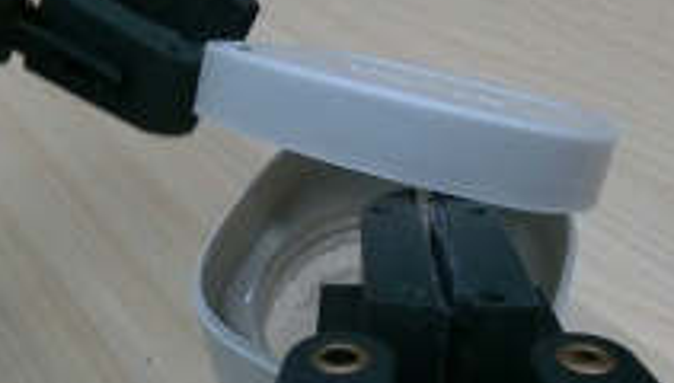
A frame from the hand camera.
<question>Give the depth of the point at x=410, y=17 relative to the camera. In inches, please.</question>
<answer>Estimated at 16.1 inches.</answer>
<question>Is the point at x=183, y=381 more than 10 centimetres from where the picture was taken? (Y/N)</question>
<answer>Y.</answer>
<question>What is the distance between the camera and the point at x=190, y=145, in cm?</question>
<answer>The depth is 33.1 centimetres.</answer>
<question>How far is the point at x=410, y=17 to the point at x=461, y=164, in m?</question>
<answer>Roughly 0.318 metres in a straight line.</answer>
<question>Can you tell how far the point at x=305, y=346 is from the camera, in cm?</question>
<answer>7.3 centimetres.</answer>
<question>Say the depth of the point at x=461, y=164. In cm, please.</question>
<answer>10.7 centimetres, roughly.</answer>
